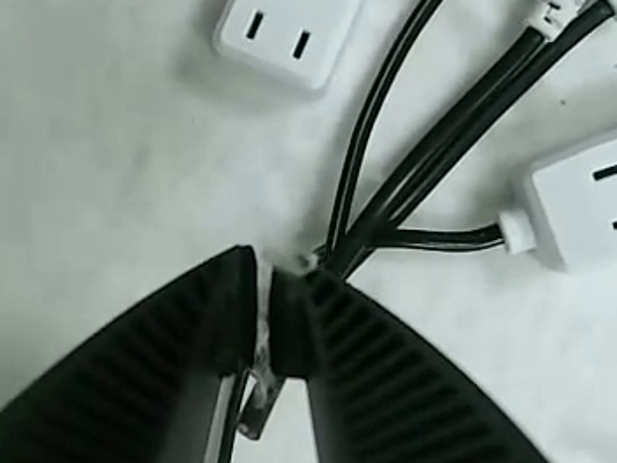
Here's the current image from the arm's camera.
> The spot at x=242, y=28 — depth? Roughly is fine. Answer in a sentence.
In camera coordinates, the spot at x=242, y=28 has a depth of 18 cm.
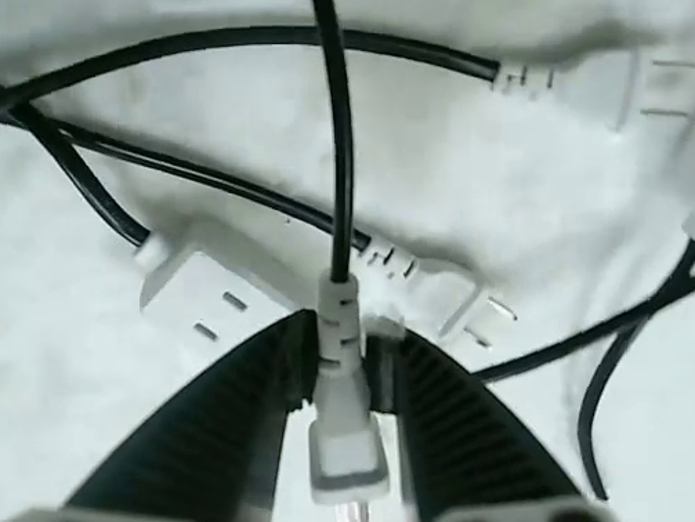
> The spot at x=219, y=350 — depth? Roughly is fine. Answer in a sentence.
In camera coordinates, the spot at x=219, y=350 has a depth of 17 cm.
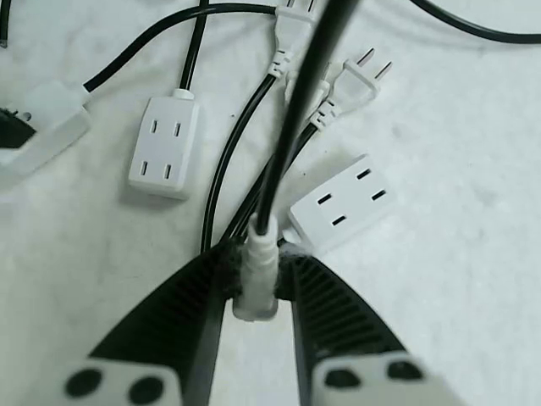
> The spot at x=508, y=176 — depth? Roughly is fine. Answer in a sentence.
In camera coordinates, the spot at x=508, y=176 has a depth of 19 cm.
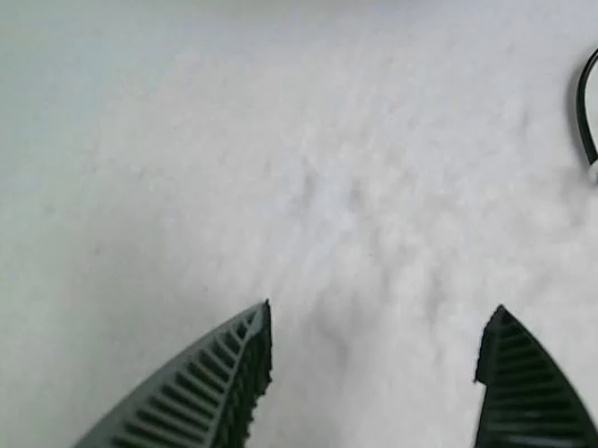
> The spot at x=301, y=148 — depth? Roughly is fine. Answer in a sentence.
In camera coordinates, the spot at x=301, y=148 has a depth of 19 cm.
